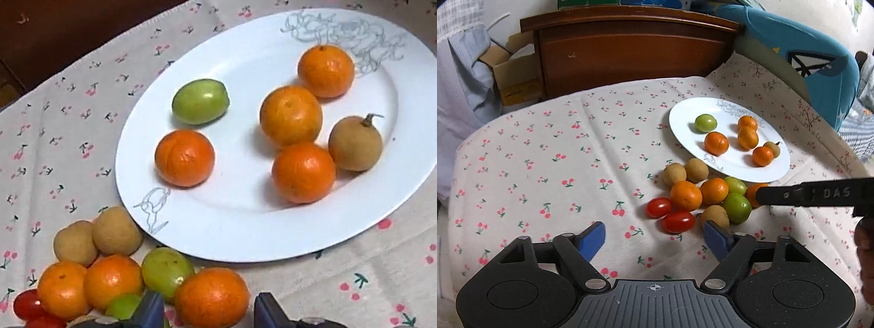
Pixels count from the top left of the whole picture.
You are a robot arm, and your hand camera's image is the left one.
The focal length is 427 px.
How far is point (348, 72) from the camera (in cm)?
22.4
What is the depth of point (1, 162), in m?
0.364
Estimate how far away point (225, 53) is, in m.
0.299
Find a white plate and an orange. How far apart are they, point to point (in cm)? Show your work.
White plate: at (411, 184), depth ≈ 17.6 cm
Orange: at (211, 299), depth ≈ 17.2 cm
Offset in the image plane ≈ 10.2 cm
Depth offset = 17.6 - 17.2 = 0.4 cm
Distance = √(offset in the image plane² + depth offset²) = √(10.2² + 0.4²) = 10.2 cm
